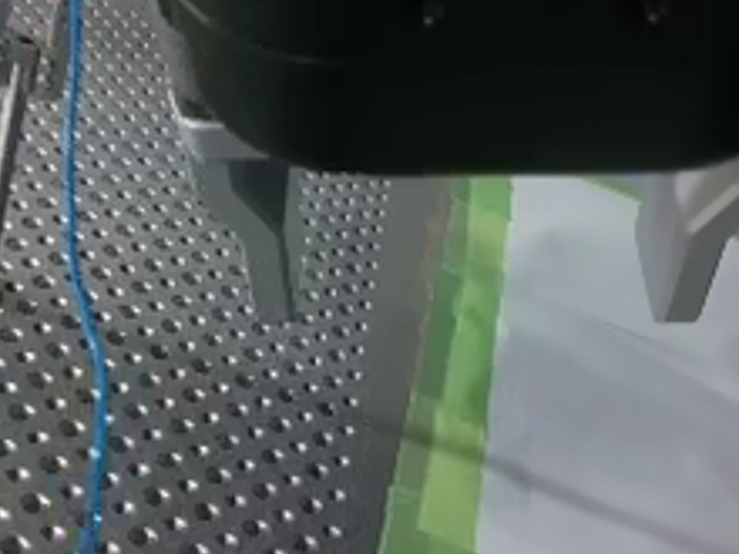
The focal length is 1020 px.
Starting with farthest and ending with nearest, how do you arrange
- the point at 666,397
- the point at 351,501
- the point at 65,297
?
the point at 666,397 → the point at 65,297 → the point at 351,501

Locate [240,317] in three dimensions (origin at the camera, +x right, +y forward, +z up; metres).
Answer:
(-0.063, 0.501, -0.020)

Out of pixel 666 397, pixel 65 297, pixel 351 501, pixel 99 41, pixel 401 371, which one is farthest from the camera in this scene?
pixel 99 41

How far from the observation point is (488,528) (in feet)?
1.476

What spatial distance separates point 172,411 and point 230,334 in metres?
0.065

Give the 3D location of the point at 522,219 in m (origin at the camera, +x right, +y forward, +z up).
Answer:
(0.105, 0.698, 0.039)

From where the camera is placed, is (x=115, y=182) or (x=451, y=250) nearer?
(x=115, y=182)

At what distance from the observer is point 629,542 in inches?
19.00

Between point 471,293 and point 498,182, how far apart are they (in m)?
0.153

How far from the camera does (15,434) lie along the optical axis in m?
0.397

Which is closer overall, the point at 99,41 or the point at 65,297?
the point at 65,297

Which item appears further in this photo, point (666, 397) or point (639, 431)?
point (666, 397)

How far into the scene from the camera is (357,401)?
0.484 meters

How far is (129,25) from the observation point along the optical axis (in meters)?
0.710

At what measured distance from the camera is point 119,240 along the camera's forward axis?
1.693 feet

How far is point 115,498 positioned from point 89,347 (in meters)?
0.084

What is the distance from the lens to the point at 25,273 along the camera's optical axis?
47.1cm

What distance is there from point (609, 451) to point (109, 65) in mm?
388

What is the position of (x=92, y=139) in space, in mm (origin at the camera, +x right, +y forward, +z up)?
(-156, 580, 78)

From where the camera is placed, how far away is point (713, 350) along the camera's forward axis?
0.674m

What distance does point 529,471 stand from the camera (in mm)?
494

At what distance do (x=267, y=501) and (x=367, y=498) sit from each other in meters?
0.046

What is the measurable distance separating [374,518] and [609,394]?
20.4cm
